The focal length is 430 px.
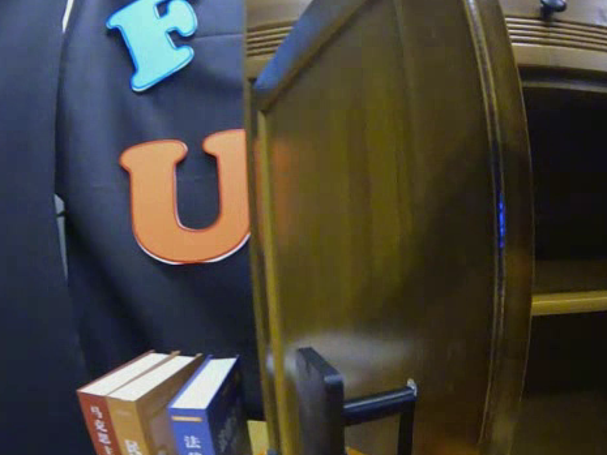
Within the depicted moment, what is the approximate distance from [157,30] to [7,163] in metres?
0.459

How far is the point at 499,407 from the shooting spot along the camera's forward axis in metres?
0.103

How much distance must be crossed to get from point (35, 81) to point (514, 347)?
0.943 m

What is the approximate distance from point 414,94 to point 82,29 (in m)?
0.999

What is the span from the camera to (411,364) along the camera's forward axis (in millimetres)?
143

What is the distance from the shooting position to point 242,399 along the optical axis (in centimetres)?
47.4

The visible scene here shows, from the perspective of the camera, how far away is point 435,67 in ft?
0.401

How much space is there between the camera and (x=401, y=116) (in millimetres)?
145

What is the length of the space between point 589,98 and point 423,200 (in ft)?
1.019

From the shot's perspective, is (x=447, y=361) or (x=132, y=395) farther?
(x=132, y=395)

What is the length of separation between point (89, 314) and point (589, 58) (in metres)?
0.981

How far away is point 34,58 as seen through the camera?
2.256ft

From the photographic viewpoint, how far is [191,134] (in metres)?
0.799

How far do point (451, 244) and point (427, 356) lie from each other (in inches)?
1.83

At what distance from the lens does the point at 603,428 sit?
17.02 inches

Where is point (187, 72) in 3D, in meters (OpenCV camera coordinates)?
(-0.243, -0.374, 0.801)

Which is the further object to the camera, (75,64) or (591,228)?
(75,64)

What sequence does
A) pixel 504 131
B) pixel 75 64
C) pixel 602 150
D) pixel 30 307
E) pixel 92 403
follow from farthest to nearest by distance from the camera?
pixel 75 64
pixel 30 307
pixel 602 150
pixel 92 403
pixel 504 131

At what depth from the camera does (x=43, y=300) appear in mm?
688

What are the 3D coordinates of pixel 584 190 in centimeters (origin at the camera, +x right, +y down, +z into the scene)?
(43.9, -7.8, 55.1)

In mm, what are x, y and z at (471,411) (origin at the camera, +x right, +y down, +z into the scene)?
(52, 63, 109)

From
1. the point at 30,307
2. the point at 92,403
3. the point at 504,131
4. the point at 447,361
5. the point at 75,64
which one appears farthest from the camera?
the point at 75,64
